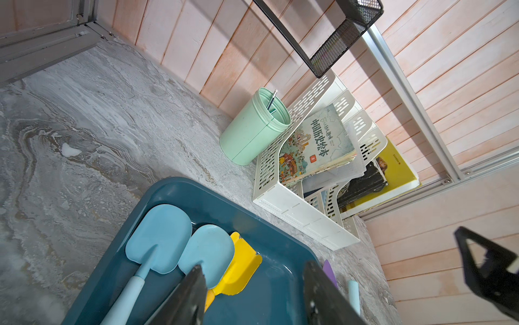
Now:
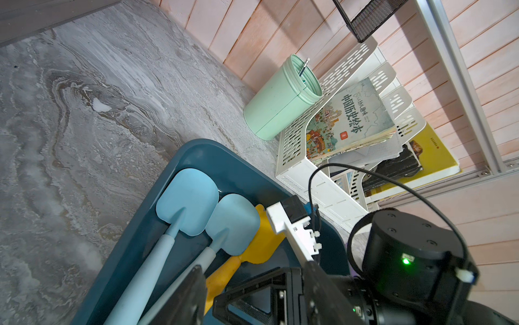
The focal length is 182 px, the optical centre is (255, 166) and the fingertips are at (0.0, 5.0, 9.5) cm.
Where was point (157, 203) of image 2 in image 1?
[127, 244]
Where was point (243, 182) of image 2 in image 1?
[218, 211]
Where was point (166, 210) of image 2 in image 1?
[136, 250]
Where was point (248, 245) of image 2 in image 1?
[223, 276]
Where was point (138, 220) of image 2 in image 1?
[105, 264]
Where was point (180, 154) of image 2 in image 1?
[150, 193]
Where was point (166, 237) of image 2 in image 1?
[136, 279]
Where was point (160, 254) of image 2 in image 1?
[129, 298]
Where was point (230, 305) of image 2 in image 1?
out of view
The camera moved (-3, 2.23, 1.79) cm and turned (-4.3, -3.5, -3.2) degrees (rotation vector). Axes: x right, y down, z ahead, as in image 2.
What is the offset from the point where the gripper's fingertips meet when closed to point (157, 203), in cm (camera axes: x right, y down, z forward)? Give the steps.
Same point in image 1: (127, 244)
Lens distortion: small, but non-square pixels can throw off triangulation
Estimated depth ≈ 22.5 cm
Right of the camera ≈ -12.0 cm
Down from the camera ≈ 4.3 cm
From the fingertips = (right, down, depth) - fingertips = (-12.0, 4.3, 22.5) - (0.0, 5.0, 9.5) = (-12.0, -0.7, 13.0) cm
Between the fingers? no
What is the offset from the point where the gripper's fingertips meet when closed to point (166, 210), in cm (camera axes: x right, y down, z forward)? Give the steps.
Same point in image 1: (136, 250)
Lens distortion: small
Without the rotation = (136, 250) rotated by (4.3, 3.5, 3.2) degrees = (151, 225)
Shift in x = 151 - 166 = -15 px
Pixels from centre = 151 - 255 = -104 px
Depth = (focal length · move right - pixels from centre · move ahead) / shift = (182 · (-3) - (-104) · 1.79) / (-15) = (-546 - (-186.16)) / (-15) = -359.84 / (-15) = 24.0 cm
Right of the camera ≈ -11.7 cm
Down from the camera ≈ 5.5 cm
From the fingertips = (right, down, depth) - fingertips = (-11.7, 5.5, 24.0) - (0.0, 5.0, 9.5) = (-11.7, 0.5, 14.5) cm
Between the fingers? no
